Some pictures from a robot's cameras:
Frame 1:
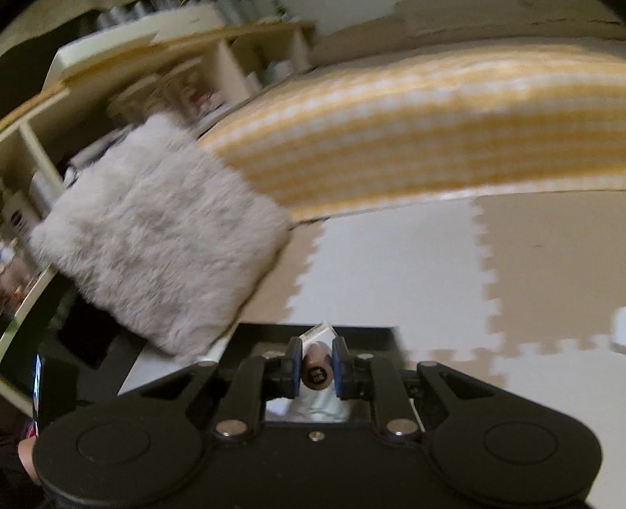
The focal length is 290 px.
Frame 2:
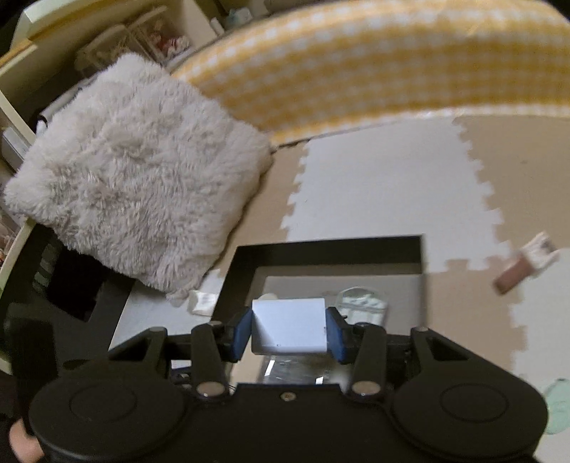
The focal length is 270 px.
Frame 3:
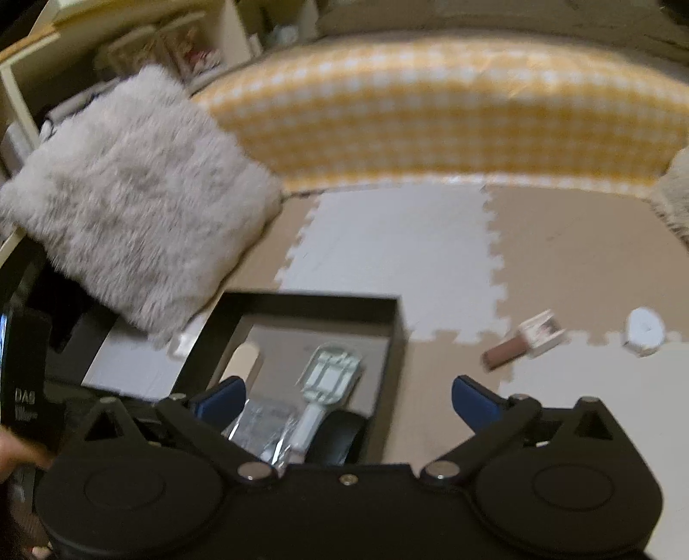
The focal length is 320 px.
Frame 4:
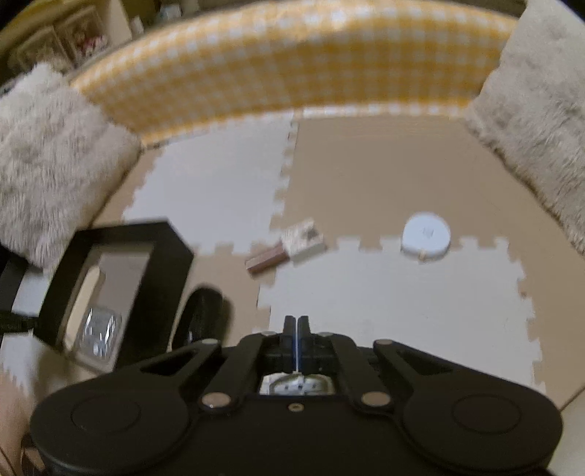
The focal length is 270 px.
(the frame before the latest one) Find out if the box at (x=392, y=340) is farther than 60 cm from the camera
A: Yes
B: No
B
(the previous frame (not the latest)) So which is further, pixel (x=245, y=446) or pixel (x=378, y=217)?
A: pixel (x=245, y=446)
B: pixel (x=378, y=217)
B
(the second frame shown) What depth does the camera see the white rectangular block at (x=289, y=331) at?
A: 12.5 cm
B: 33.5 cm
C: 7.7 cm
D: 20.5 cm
A
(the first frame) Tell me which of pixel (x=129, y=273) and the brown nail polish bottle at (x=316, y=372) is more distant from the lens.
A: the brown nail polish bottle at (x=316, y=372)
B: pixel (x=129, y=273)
B
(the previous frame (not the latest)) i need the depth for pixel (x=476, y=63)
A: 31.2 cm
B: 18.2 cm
A
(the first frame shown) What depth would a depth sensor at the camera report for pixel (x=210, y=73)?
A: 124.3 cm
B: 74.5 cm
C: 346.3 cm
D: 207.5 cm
B
